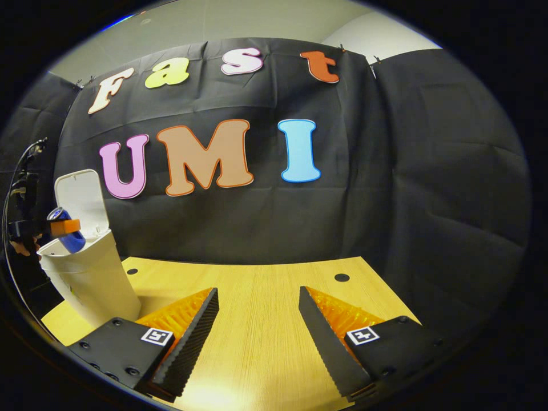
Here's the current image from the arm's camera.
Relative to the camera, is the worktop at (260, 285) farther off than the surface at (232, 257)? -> No
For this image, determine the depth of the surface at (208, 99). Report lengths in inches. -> 25 inches
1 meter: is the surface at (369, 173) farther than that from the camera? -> No
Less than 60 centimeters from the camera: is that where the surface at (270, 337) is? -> Yes
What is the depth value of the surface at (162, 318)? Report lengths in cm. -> 8 centimeters
